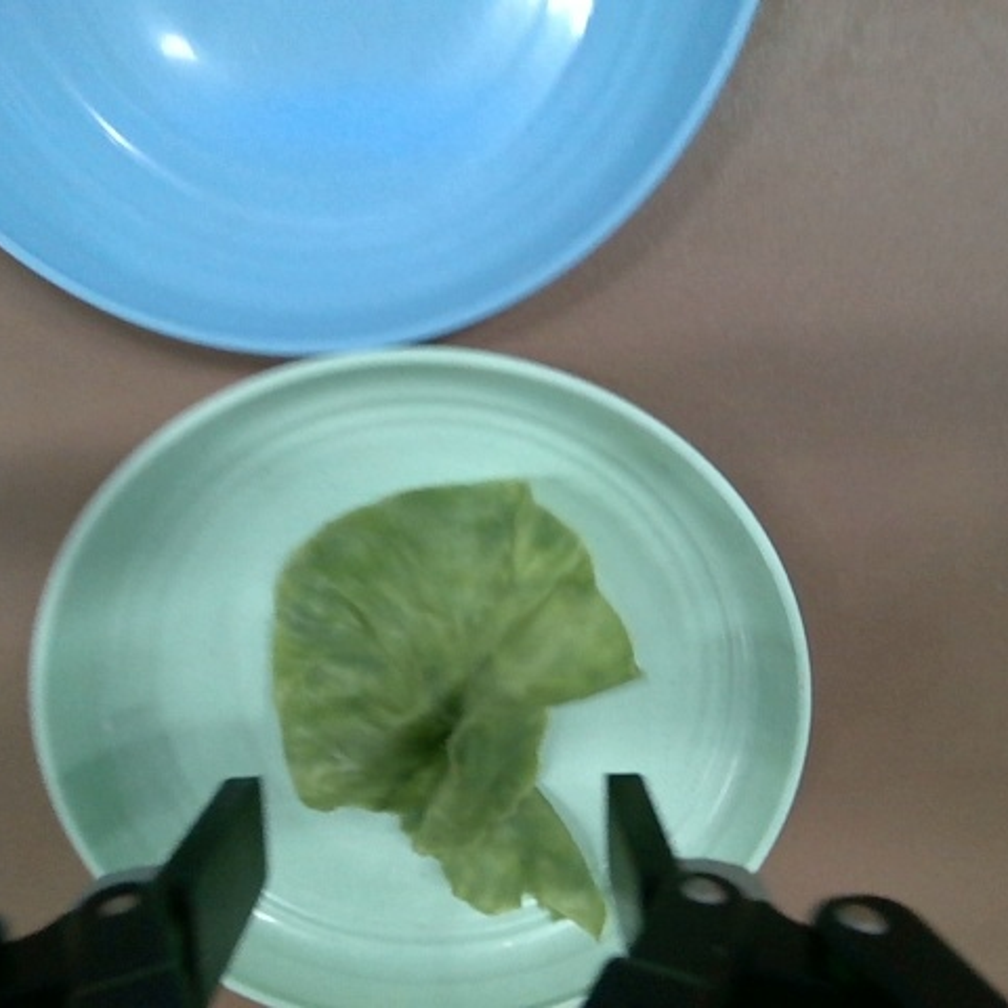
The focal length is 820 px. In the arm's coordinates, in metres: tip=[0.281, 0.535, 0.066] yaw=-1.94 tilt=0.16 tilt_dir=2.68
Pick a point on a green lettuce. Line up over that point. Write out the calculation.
Green lettuce: pixel (446, 614)
Going straight down, the gripper lands at: (448, 689)
Error right in the image ≈ 0.000 m
Error up in the image ≈ 0.020 m
Image right, in the arm's axes = (cos(yaw), sin(yaw)) = (cos(-1.94), sin(-1.94)) = (-0.361, -0.933)
Image up, in the arm's axes = (-sin(yaw), cos(yaw)) = (0.933, -0.361)
Move = error right × image right + error up × image up = 0.000 × (-0.361, -0.933) + 0.020 × (0.933, -0.361) = (0.019, -0.007) m
New position = tip + move = (0.281, 0.535) + (0.019, -0.007) = (0.300, 0.528) m
Distance to move = √(0.019² + (-0.007)²) = 0.02025 m
Lined up before the move (within 0.02 m)? 0.02025 ≥ 0.02, so no
